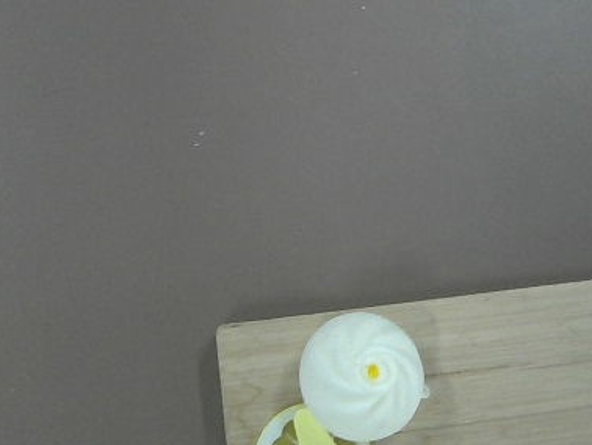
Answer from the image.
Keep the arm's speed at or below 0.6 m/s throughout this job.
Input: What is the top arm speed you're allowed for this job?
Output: The top arm speed allowed is 0.6 m/s.
Input: Could you work out the distance between the white bun located at x=362, y=375 and the spot at x=362, y=191? Answer in m. Use a full sentence.
Output: From the white bun located at x=362, y=375 to the spot at x=362, y=191 it is 0.116 m.
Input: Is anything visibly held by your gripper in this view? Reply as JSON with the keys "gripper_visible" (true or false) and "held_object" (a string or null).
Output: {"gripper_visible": false, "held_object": null}
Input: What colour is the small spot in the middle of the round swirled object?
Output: The small spot in the middle is yellow.
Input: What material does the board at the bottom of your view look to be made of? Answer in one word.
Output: Wood
Input: What distance is there between the spot at x=22, y=392 and the spot at x=552, y=386? Answer in m. Use a full sentence.
Output: The distance from the spot at x=22, y=392 to the spot at x=552, y=386 is 0.263 m.
